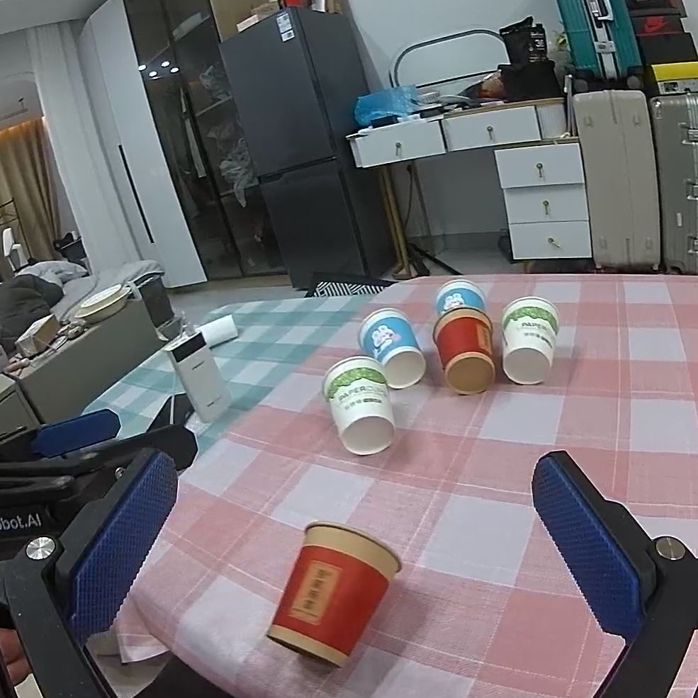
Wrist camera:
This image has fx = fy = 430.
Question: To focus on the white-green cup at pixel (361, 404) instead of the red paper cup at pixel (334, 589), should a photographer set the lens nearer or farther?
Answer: farther

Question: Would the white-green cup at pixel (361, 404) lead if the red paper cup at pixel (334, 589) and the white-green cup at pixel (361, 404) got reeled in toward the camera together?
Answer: no

